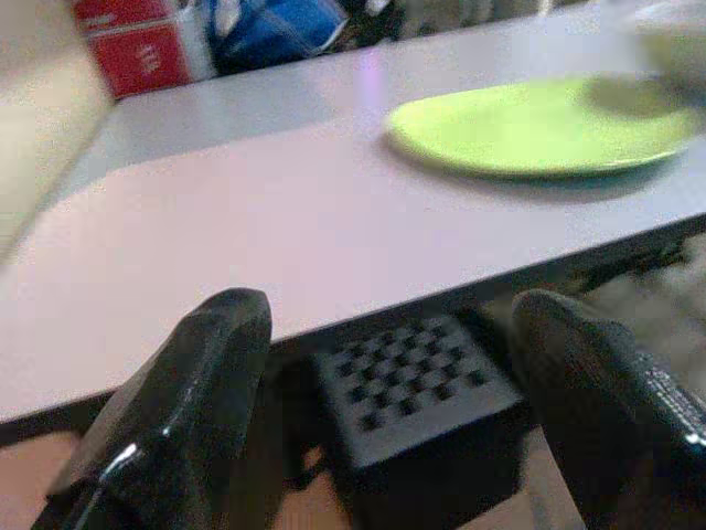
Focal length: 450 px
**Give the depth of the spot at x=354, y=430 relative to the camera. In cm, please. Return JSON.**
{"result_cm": 73.9}

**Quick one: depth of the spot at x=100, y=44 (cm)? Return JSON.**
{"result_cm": 77.9}

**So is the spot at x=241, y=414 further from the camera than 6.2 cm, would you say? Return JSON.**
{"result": true}

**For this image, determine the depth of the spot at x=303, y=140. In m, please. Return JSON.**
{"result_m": 0.451}

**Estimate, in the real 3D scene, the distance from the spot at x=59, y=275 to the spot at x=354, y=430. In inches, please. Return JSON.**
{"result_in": 21.5}

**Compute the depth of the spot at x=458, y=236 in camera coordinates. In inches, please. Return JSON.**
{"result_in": 10.7}

